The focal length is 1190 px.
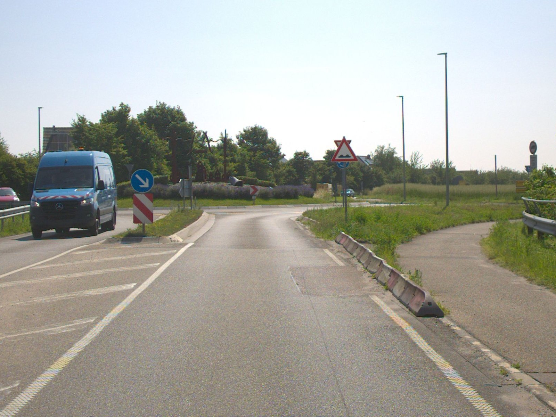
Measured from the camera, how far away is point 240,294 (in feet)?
52.8

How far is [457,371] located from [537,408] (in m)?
1.63

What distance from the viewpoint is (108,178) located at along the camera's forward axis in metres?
36.5

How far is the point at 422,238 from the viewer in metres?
31.7

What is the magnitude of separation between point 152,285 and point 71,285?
118 centimetres

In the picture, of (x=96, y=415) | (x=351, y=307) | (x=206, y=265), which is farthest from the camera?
(x=206, y=265)

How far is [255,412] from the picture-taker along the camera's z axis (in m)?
7.95

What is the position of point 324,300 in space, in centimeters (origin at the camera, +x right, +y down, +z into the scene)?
(60, 118, 1537)

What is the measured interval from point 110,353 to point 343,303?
16.9 ft

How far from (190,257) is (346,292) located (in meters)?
7.35

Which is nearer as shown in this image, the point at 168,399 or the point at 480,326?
the point at 168,399

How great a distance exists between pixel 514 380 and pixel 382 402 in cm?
137

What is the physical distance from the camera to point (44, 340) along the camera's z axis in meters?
11.4

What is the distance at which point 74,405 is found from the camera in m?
8.19

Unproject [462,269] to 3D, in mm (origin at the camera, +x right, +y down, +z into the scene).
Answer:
(3259, 1074, 21132)

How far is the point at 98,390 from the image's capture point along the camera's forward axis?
869 centimetres

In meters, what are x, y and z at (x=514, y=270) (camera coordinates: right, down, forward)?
(4.18, 1.09, 21.10)

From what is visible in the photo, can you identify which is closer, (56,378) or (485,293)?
(56,378)

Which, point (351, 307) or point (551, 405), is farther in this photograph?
point (351, 307)

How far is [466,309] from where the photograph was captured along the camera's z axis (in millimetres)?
14259

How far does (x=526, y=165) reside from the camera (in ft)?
253

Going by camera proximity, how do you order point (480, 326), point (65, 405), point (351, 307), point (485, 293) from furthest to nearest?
1. point (485, 293)
2. point (351, 307)
3. point (480, 326)
4. point (65, 405)

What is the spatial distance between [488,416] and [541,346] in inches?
129
